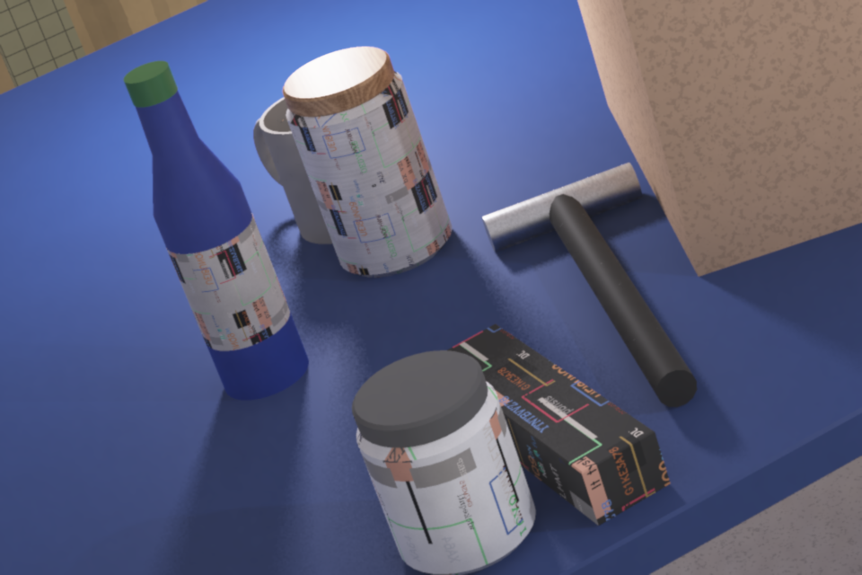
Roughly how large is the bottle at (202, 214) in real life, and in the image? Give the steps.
Actual size: about 23.6 cm
Endpoints: (142, 64), (274, 394)
Size in pixels = sqrt((274 - 142)^2 + (394 - 64)^2) = 355 px
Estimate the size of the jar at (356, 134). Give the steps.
Actual size: about 16.2 cm
Endpoints: (329, 53), (403, 271)
Size in pixels = sqrt((403 - 329)^2 + (271 - 53)^2) = 230 px
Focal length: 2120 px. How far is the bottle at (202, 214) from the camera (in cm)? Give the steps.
Depth = focal length * actual size / size in pixels = 2120 * 23.6 / 355 = 140.9 cm
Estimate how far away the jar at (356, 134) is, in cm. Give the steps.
Depth = focal length * actual size / size in pixels = 2120 * 16.2 / 230 = 149.3 cm
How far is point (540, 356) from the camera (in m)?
1.273
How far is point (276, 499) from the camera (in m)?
1.296
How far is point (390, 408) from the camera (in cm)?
114.1
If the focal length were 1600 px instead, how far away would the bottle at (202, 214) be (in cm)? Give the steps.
Depth = focal length * actual size / size in pixels = 1600 * 23.6 / 355 = 106.4 cm
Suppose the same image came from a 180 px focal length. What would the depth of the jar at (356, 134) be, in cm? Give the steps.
Depth = focal length * actual size / size in pixels = 180 * 16.2 / 230 = 12.7 cm
